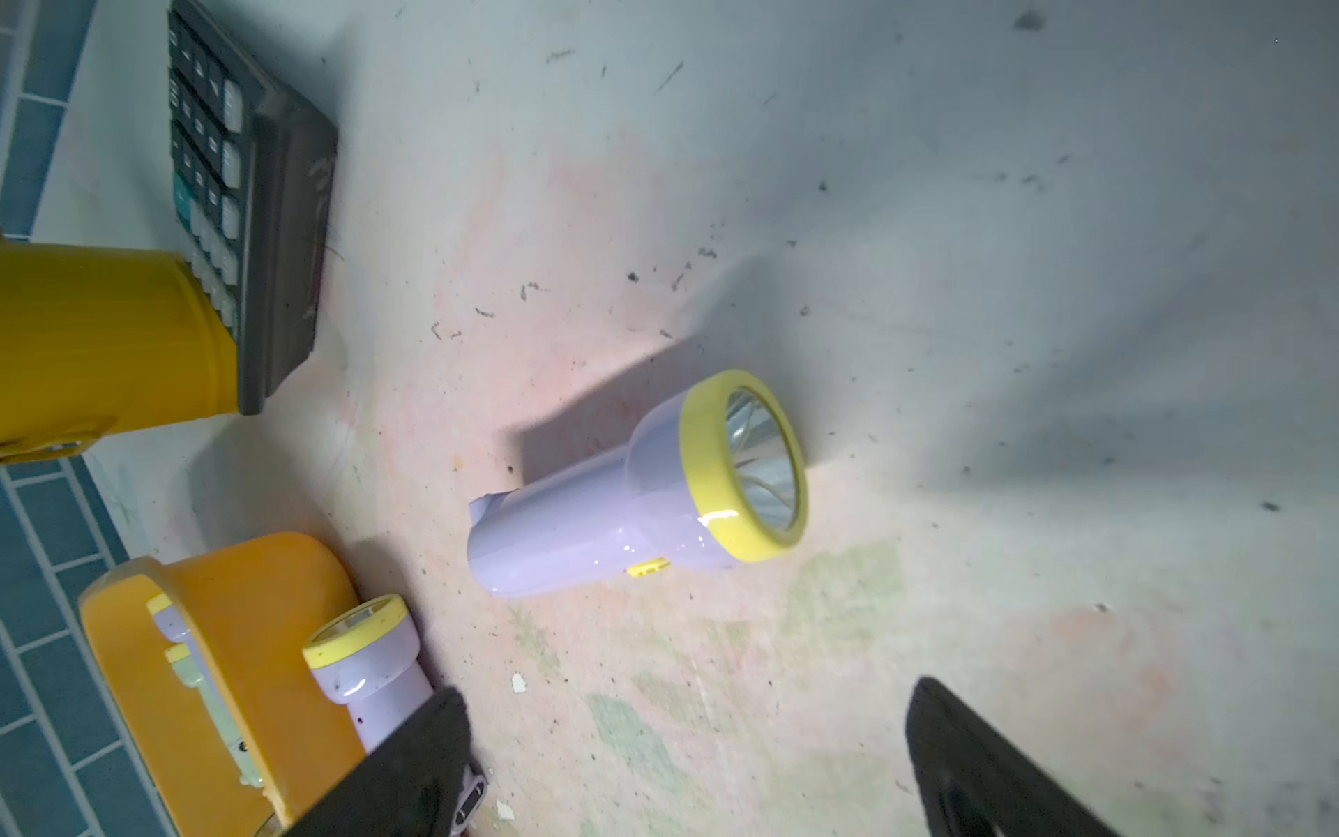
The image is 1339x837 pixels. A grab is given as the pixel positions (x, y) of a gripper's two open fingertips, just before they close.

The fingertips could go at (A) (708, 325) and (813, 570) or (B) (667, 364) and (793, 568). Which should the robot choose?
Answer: B

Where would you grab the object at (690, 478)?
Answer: [[595, 414], [659, 582]]

